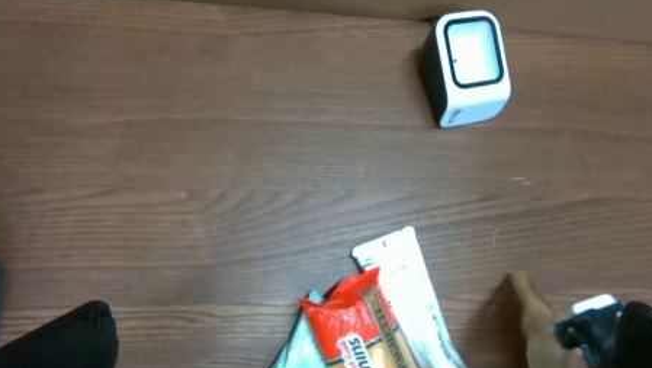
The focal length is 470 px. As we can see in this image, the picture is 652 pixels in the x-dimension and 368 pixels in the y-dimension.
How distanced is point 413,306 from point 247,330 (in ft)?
0.578

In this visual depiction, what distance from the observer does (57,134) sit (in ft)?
1.771

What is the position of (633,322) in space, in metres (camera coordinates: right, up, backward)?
(0.060, -0.027, -0.088)

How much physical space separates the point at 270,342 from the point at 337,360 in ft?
0.261

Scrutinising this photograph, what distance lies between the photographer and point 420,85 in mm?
624

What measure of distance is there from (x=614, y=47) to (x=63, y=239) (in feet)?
2.607

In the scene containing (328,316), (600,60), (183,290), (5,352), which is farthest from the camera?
(600,60)

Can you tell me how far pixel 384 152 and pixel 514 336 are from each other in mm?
265

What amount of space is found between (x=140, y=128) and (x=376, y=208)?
0.949 feet

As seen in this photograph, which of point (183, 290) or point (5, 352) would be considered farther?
point (183, 290)

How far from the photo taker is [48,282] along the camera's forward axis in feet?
1.617

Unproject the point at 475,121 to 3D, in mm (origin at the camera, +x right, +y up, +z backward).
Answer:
(200, 84, -615)

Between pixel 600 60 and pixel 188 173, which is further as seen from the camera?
pixel 600 60

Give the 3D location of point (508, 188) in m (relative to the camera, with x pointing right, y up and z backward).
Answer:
(0.237, -0.006, -0.595)

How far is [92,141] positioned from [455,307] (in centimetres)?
45.0

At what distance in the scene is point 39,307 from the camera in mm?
485

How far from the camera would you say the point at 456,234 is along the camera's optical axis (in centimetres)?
56.5

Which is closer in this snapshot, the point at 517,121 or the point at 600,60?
the point at 517,121

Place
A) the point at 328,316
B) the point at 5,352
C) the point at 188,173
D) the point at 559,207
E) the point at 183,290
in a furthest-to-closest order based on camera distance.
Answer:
the point at 559,207, the point at 188,173, the point at 183,290, the point at 328,316, the point at 5,352

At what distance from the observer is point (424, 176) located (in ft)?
1.912

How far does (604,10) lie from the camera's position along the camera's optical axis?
634 mm

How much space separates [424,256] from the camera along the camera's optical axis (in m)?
0.552

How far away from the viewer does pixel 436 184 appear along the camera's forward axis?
1.910 ft
